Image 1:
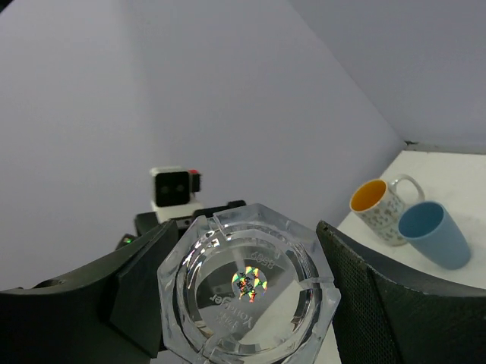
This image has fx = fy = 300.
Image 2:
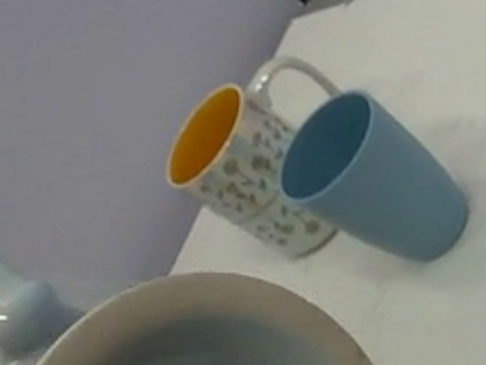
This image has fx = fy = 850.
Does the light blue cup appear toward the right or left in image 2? right
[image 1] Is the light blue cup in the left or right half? right
